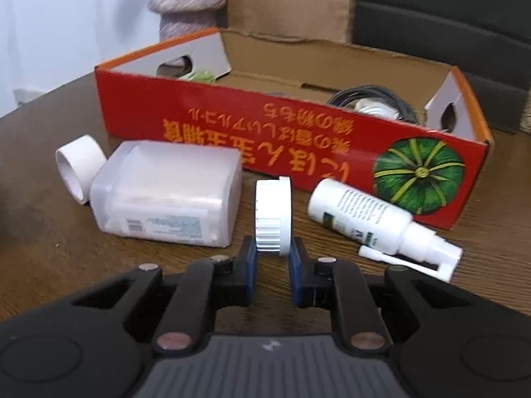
1. Across, is the white bottle at column 386, row 229 bigger than 1.9 inches? Return a boolean.
False
2. Report the point-to-point distance between the white bottle at column 386, row 229 and the plastic container at column 157, row 191. A rough figure will do.
About 5 inches.
